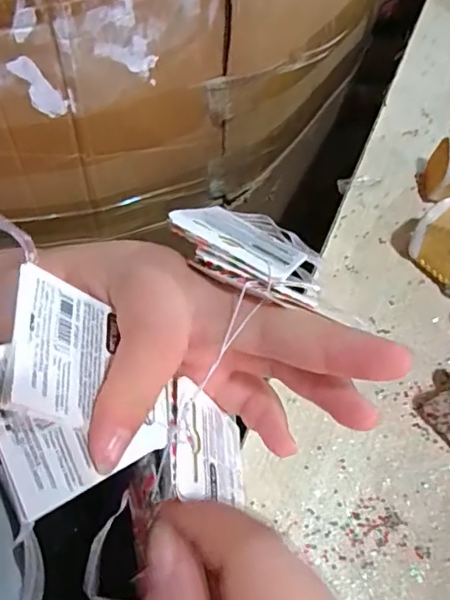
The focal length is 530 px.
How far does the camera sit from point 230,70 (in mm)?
465

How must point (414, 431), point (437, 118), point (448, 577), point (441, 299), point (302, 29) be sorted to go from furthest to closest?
1. point (437, 118)
2. point (302, 29)
3. point (441, 299)
4. point (414, 431)
5. point (448, 577)

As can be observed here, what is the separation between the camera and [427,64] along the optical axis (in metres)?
0.593

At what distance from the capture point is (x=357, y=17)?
1.984ft

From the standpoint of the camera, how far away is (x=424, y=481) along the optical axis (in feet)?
1.212

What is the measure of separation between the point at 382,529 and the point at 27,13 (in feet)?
1.330

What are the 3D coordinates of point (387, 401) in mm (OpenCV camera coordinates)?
(121, 75, 395)

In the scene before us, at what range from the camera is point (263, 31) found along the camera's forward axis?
1.505ft

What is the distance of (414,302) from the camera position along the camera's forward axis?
439mm

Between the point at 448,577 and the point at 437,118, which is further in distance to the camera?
the point at 437,118

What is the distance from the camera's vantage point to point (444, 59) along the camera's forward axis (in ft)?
1.982

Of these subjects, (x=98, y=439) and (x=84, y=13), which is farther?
(x=84, y=13)

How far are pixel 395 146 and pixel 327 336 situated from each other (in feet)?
1.391

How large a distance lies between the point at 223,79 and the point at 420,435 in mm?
334

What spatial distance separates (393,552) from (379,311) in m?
0.178

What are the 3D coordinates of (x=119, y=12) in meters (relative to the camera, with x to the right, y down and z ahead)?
(-0.073, -0.198, 0.371)

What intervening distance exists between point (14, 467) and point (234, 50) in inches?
16.21

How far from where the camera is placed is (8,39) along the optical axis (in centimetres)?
35.6

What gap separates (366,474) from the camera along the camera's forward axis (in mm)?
365

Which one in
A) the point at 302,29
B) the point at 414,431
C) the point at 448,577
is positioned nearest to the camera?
the point at 448,577

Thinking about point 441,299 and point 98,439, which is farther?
point 441,299

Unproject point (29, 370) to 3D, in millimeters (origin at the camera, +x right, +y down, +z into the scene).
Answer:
(-52, 19, 141)

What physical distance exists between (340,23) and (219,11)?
0.202m
